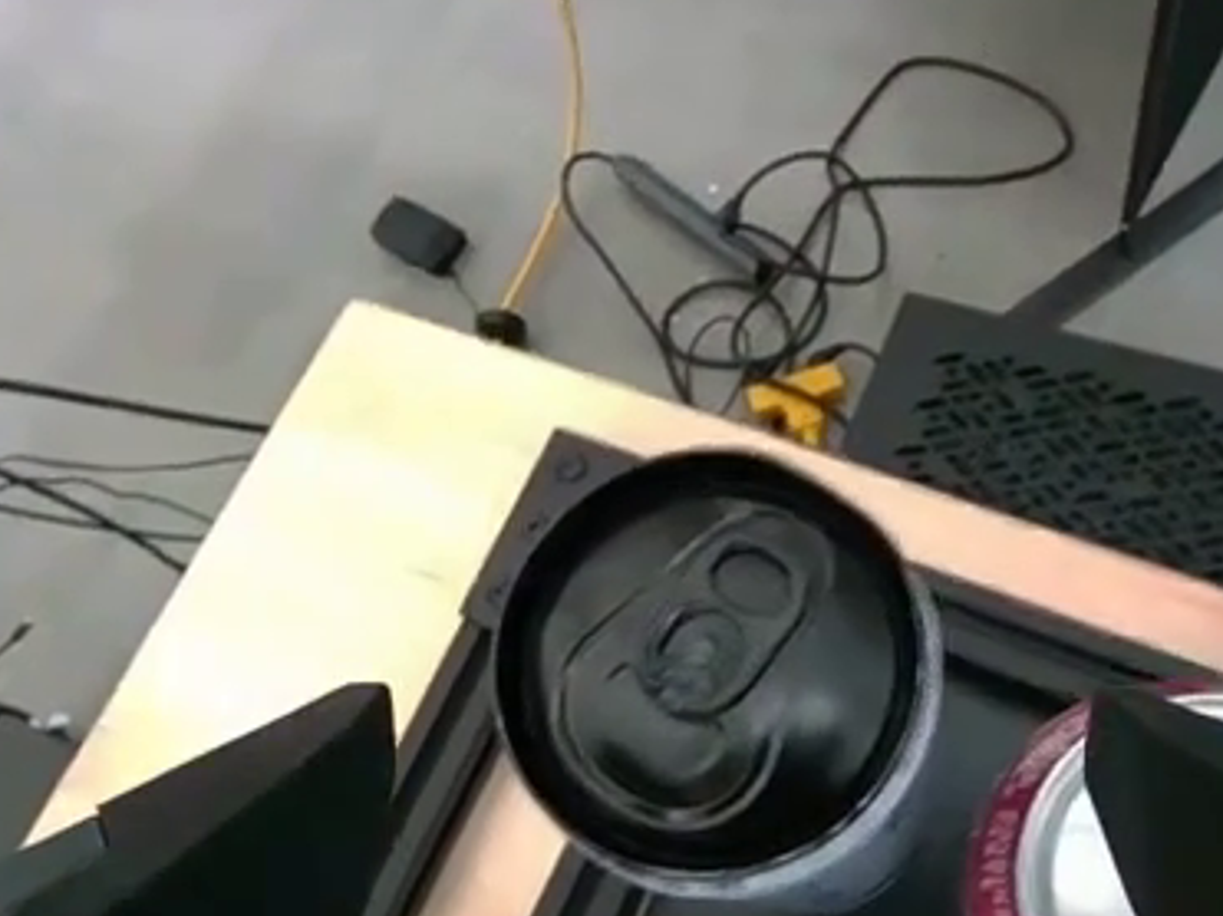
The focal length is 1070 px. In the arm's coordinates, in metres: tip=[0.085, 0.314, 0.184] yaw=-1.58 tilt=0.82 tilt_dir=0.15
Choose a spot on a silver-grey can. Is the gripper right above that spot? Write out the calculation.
Silver-grey can: at (716, 693)
Going straight down, the gripper lands at: (770, 814)
Gap right in the picture ≈ -0.005 m
Gap up in the picture ≈ 0.016 m
Picture right, in the arm's axes = (cos(yaw), sin(yaw)) = (cos(-1.58), sin(-1.58)) = (-0.009, -1.000)
Picture up, in the arm's axes = (-sin(yaw), cos(yaw)) = (1.000, -0.009)
Move = gap right × picture right + gap up × picture up = -0.005 × (-0.009, -1.000) + 0.016 × (1.000, -0.009) = (0.016, 0.005) m
Target = tip + move = (0.085, 0.314) + (0.016, 0.005) = (0.101, 0.319) m
Length of the move = √(0.016² + 0.005²) = 0.017 m
Lined up (within 0.02 m)? 0.017 < 0.02, so yes
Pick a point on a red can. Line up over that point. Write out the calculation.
Red can: at (1092, 907)
Going straight down, the gripper lands at: (770, 814)
Gap right in the picture ≈ 0.046 m
Gap up in the picture ≈ -0.008 m
Picture right, in the arm's axes = (cos(yaw), sin(yaw)) = (cos(-1.58), sin(-1.58)) = (-0.009, -1.000)
Picture up, in the arm's axes = (-sin(yaw), cos(yaw)) = (1.000, -0.009)
Move = gap right × picture right + gap up × picture up = 0.046 × (-0.009, -1.000) + (-0.008) × (1.000, -0.009) = (-0.008, -0.046) m
Target = tip + move = (0.085, 0.314) + (-0.008, -0.046) = (0.077, 0.268) m
Length of the move = √((-0.008)² + (-0.046)²) = 0.047 m
Lined up before moving (within 0.02 m)? 0.047 ≥ 0.02, so no
